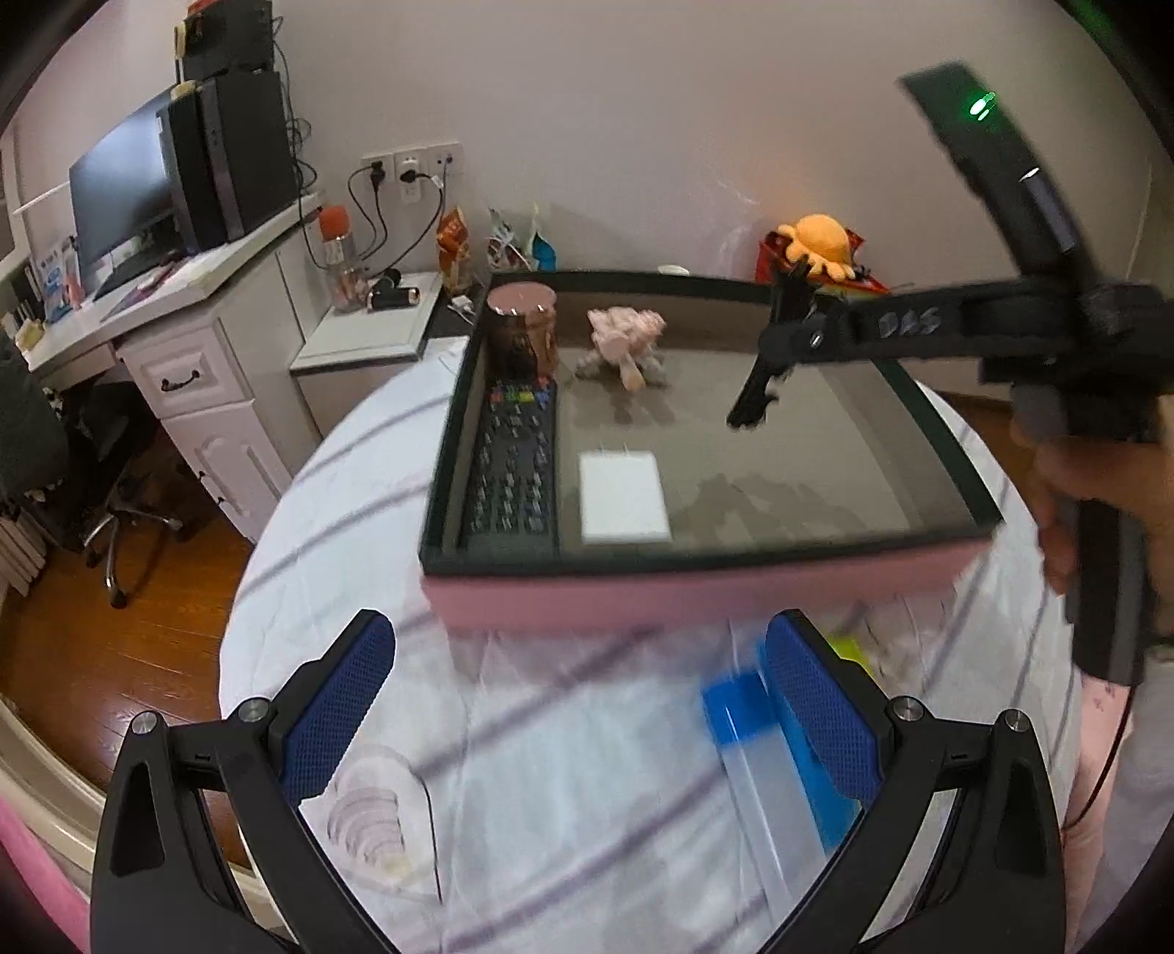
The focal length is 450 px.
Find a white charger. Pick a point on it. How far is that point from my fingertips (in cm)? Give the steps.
Where the fingertips would meet: at (575, 601), depth ≈ 13.1 cm
White charger: at (624, 496), depth ≈ 20.4 cm
Ahead = object depth − fingertip depth = 20.4 − 13.1 = 7.3 cm
Right of the fingertips ≈ 2.2 cm
Down from the fingertips ≈ -2.9 cm
Total distance = √(ahead² + right² + down²) = √(7.3² + 2.2² + (-2.9)²) = 8.2 cm
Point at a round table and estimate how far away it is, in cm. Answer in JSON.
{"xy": [558, 742], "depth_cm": 15.5}
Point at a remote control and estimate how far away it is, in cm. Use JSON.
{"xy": [514, 470], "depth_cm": 22.2}
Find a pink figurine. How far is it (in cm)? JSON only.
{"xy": [624, 342], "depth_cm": 24.5}
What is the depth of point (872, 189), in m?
0.87
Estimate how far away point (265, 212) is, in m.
0.65
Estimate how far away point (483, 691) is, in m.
0.17
